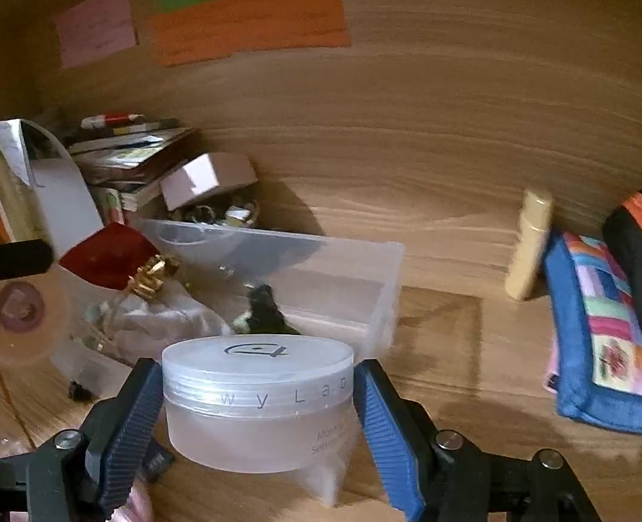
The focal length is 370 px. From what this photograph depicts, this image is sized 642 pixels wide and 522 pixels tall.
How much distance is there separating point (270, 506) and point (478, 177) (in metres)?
0.313

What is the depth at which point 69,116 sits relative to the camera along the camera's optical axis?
0.416 m

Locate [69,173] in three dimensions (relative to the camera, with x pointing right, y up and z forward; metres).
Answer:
(-0.245, 0.091, 0.300)

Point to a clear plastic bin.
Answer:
(345, 272)

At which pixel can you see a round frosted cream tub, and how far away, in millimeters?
[259,405], 95 millimeters

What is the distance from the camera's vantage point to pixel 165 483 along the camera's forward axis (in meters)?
0.189

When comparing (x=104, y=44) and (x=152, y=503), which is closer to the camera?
(x=152, y=503)

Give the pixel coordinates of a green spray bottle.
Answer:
(265,311)

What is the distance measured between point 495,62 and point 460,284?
20.7 cm

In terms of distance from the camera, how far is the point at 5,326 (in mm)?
137

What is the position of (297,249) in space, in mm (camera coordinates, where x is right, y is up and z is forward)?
(-18, 9, 291)

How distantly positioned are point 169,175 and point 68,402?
9.29 inches

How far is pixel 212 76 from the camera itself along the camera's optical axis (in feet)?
1.126

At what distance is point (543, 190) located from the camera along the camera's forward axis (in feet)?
0.897

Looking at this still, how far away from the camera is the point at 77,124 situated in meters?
0.421

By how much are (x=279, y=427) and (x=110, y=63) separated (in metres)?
0.461

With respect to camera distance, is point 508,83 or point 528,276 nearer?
point 508,83

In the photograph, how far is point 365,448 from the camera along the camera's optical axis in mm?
214

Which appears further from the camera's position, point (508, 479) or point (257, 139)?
point (257, 139)

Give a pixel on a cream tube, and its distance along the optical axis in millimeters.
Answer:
(528, 244), 284 millimeters

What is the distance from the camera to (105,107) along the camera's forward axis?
39.6cm

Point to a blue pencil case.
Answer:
(605,332)
